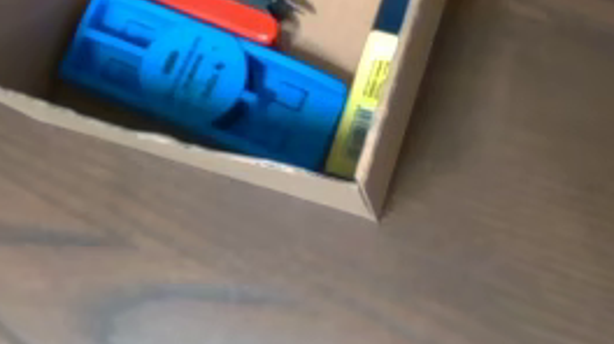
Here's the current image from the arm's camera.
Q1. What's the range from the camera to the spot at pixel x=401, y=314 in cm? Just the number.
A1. 36.7

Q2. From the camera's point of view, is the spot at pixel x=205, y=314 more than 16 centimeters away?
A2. Yes.

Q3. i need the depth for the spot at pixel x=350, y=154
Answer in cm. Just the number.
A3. 37.1

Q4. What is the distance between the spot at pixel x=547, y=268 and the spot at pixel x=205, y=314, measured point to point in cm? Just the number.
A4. 17.1

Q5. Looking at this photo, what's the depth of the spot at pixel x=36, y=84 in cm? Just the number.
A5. 39.1

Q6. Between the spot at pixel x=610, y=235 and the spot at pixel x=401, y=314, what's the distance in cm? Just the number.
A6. 10.8

